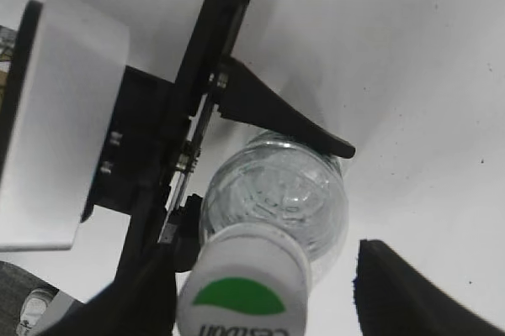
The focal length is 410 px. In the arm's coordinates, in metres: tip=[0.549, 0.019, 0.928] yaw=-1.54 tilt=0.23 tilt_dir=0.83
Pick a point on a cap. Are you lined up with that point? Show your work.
Cap: pixel (242, 308)
Going straight down, the gripper lands at: (267, 272)
Offset right in the picture ~ -0.001 m
Offset up in the picture ~ 0.006 m, ignoring height (the point only appears below the landing spot because of the viewpoint)
Picture right, in the arm's axes = (cos(yaw), sin(yaw)) = (cos(-1.54), sin(-1.54)) = (0.031, -1.000)
Picture up, in the arm's axes = (-sin(yaw), cos(yaw)) = (1.000, 0.031)
Move = offset right * picture right + offset up * picture up = -0.001 * (0.031, -1.000) + 0.006 * (1.000, 0.031) = (0.006, 0.001) m
Goal = tip + move = (0.549, 0.019) + (0.006, 0.001) = (0.555, 0.020) m
Distance to move = sqrt(0.006**2 + 0.001**2) = 0.006 m
Lined up (within 0.02 m)? 0.006 < 0.02, so yes
